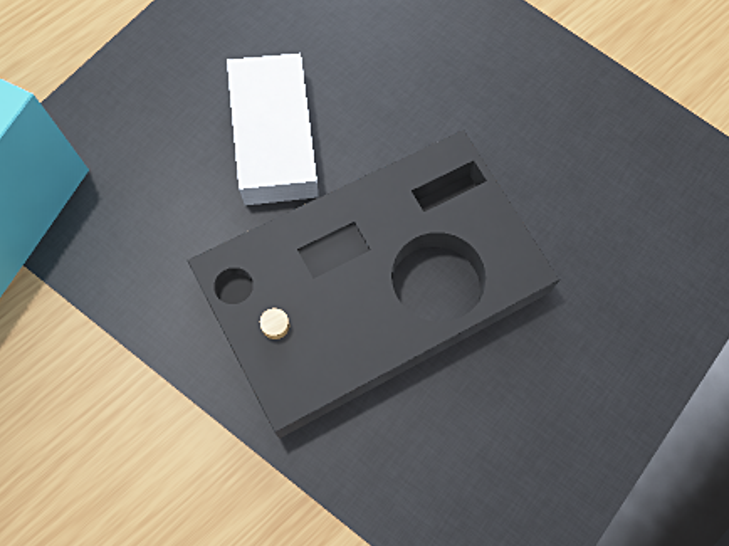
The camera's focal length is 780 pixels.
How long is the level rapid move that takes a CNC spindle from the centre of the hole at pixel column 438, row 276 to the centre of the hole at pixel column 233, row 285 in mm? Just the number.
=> 114
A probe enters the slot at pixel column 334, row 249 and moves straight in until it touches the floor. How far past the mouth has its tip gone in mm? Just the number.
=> 4
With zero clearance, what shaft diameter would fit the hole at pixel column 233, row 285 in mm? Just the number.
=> 21
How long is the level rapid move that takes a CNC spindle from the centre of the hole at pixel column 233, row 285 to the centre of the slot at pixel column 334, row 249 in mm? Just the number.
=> 59
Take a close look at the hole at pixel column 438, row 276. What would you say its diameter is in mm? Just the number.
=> 54
